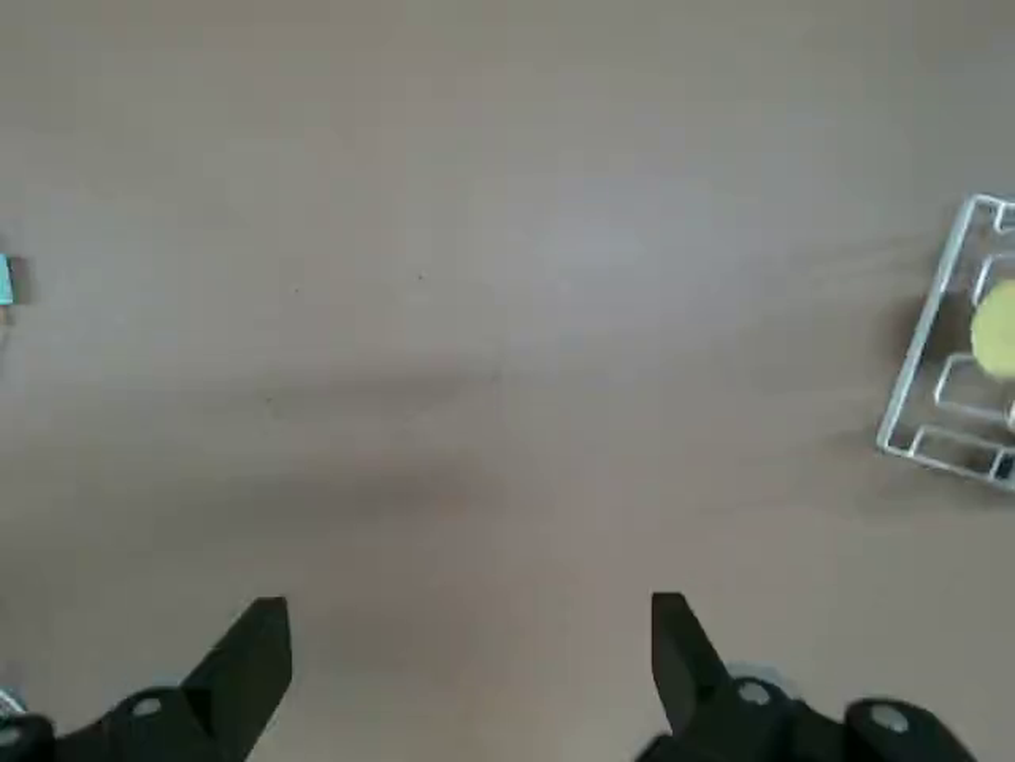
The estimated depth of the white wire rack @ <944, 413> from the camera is 540 millimeters.
